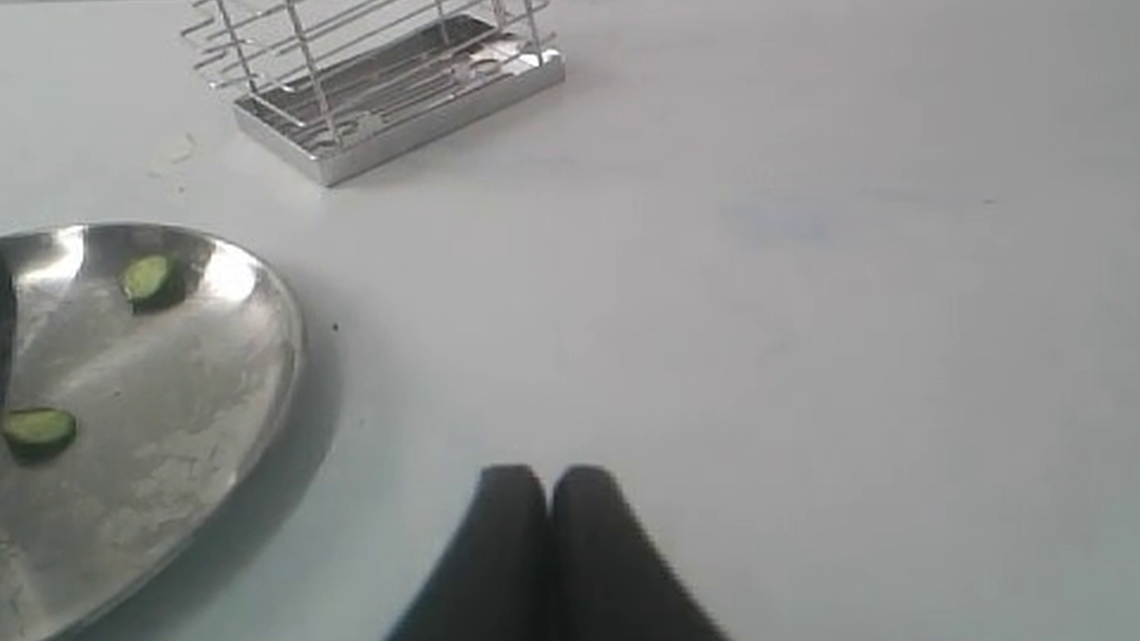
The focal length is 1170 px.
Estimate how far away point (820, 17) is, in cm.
62.6
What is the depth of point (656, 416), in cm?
38.1
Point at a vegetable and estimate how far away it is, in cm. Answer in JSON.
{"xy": [39, 435], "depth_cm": 40.9}
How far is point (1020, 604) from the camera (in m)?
0.301
